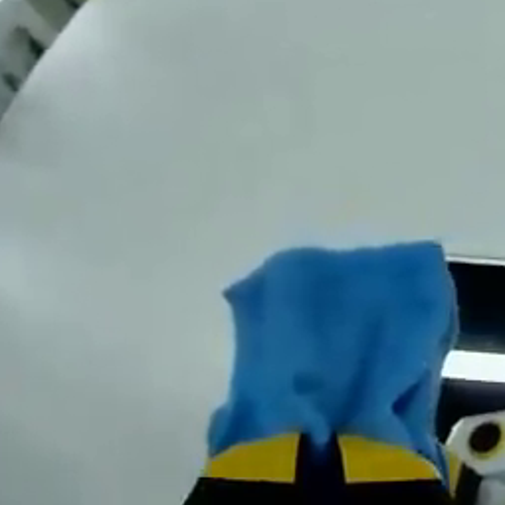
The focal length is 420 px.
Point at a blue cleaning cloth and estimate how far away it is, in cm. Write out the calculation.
Location: (343, 329)
Edges: (236, 341), (443, 358)
Size in the image = sqrt((443 - 236)^2 + (358 - 341)^2) = 208 px
True size: about 6.1 cm
Distance from the camera = focal length * true size / size in the image = 420 * 6.1 / 208 = 12.3 cm
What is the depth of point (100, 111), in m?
0.344
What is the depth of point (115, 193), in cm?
26.6
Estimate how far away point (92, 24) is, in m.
0.542
